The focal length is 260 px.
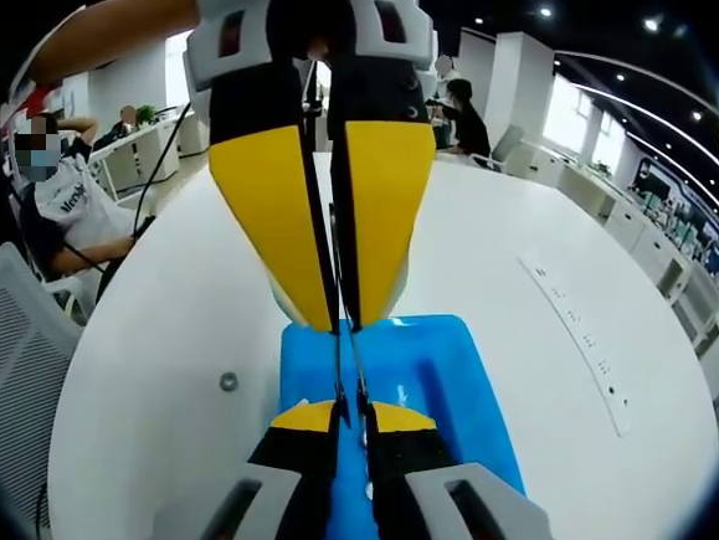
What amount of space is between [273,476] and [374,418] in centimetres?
4.6

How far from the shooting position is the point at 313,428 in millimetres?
77

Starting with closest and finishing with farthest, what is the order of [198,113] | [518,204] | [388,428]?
[198,113], [388,428], [518,204]

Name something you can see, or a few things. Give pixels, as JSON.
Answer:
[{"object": "tweezers", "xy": [338, 342]}]

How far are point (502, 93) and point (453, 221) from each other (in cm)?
416.3

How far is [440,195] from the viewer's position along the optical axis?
47.5 cm

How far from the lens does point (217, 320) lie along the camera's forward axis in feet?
0.693

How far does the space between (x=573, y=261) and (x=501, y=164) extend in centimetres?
178.6

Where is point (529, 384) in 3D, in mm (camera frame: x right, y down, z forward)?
(156, 102, 186)

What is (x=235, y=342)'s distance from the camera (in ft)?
0.648

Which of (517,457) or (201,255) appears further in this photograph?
(201,255)

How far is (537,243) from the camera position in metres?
0.385

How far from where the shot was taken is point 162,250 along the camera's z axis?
0.282m

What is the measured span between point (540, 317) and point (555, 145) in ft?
16.456

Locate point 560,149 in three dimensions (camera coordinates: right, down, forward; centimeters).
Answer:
(360.7, -223.6, 331.4)

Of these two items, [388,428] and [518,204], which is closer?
[388,428]

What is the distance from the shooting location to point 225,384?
0.546ft

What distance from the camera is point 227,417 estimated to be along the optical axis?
0.147m
